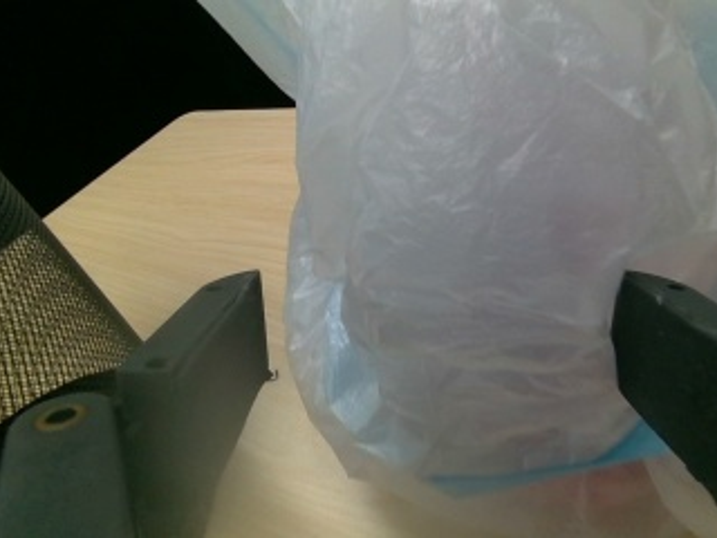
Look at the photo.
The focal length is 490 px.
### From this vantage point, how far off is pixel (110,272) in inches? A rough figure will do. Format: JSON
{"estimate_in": 18}

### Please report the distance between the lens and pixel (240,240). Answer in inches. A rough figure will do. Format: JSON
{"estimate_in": 17}

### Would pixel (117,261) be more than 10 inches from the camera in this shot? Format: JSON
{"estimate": true}

